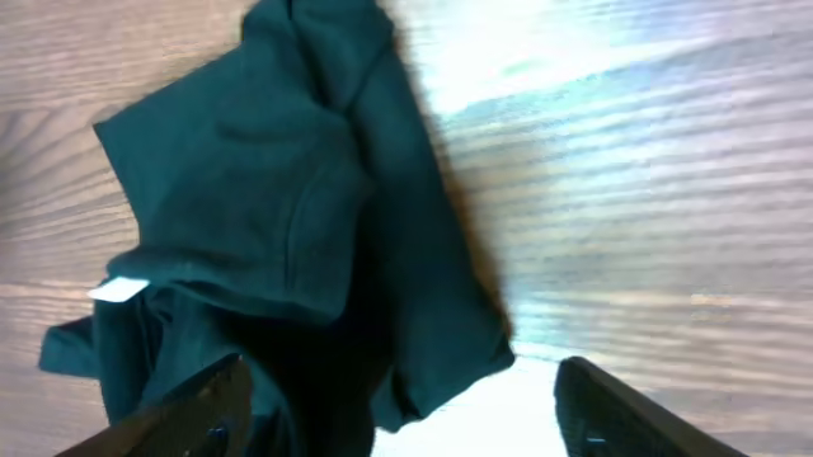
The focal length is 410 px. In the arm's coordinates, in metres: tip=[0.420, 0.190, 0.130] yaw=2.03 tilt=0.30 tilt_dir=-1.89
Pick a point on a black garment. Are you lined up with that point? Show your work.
Black garment: pixel (255, 191)
Where the gripper would land: (455, 242)
Error right in the picture ≈ -0.086 m
Error up in the picture ≈ 0.030 m
Picture right, in the arm's axes = (cos(yaw), sin(yaw)) = (cos(2.03), sin(2.03)) = (-0.443, 0.896)
Picture up, in the arm's axes = (-sin(yaw), cos(yaw)) = (-0.896, -0.443)
Move = error right × picture right + error up × picture up = -0.086 × (-0.443, 0.896) + 0.030 × (-0.896, -0.443) = (0.011, -0.090) m
Target = tip + move = (0.420, 0.190) + (0.011, -0.090) = (0.431, 0.100) m
Distance to move = √(0.011² + (-0.090)²) = 0.091 m
Lined up (within 0.02 m)? 0.091 ≥ 0.02, so no
